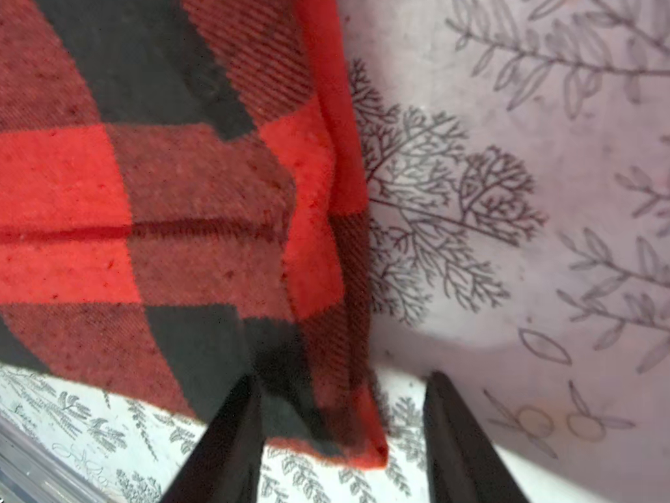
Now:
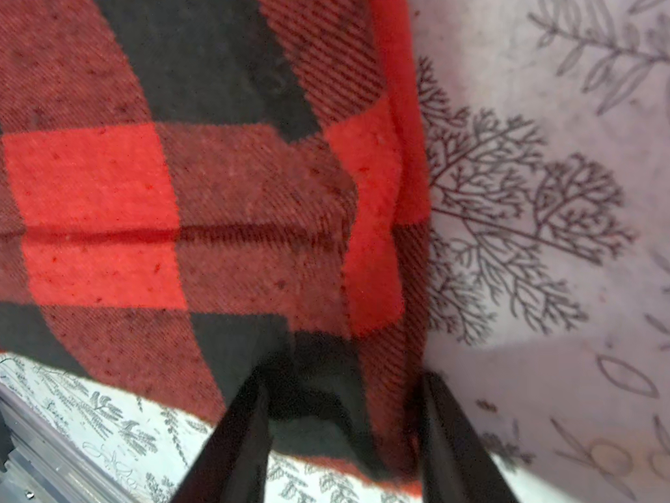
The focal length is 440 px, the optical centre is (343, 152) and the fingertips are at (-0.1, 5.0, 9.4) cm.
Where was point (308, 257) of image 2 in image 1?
[252, 248]
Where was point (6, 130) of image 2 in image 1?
out of view
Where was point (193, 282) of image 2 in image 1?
[146, 276]
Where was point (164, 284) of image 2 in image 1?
[119, 279]
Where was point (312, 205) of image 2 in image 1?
[257, 199]
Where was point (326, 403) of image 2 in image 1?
[277, 385]
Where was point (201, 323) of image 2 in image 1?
[155, 315]
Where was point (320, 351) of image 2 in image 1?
[268, 335]
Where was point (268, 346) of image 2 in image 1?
[220, 334]
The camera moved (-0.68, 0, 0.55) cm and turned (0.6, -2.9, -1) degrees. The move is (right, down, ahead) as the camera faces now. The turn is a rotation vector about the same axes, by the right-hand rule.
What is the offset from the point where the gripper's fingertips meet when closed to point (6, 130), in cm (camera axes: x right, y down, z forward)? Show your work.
In image 1: out of view, so can't triangulate
Estimated depth ≈ 8.8 cm
Right of the camera = (x - centre x) · depth / focal length = (6 - 343) · 8.8 / 440 = -6.7 cm
Down from the camera = (y - centre y) · depth / focal length = (130 - 152) · 8.8 / 440 = -0.4 cm
From the fingertips = (right, down, depth) - fingertips = (-6.7, -0.4, 8.8) - (-0.1, 5.0, 9.4) = (-6.6, -5.4, -0.6) cm
If I closed now, would that point be between the fingertips? no
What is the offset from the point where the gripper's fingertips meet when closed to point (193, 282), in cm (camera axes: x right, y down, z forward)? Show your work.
In image 1: (146, 276)
Lens distortion: small
Without the rotation = (146, 276) rotated by (-0.6, 2.9, 1) degrees = (170, 275)
Disparity in x = 170 - 193 = -23 px
Pixels from centre = 170 - 343 = -173 px
Depth = (focal length · move right - pixels from centre · move ahead) / disparity = (440 · (-0.68) - (-173) · 0.55) / (-23) = (-299.2 - (-95.15)) / (-23) = -204.05 / (-23) = 8.9 cm
Right of the camera = (x - centre x) · depth / focal length = (193 - 343) · 8.9 / 440 = -3.0 cm
Down from the camera = (y - centre y) · depth / focal length = (282 - 152) · 8.9 / 440 = 2.6 cm
From the fingertips = (right, down, depth) - fingertips = (-3.0, 2.6, 8.9) - (-0.1, 5.0, 9.4) = (-2.9, -2.4, -0.5) cm
If I closed now, would that point be between the fingertips? no
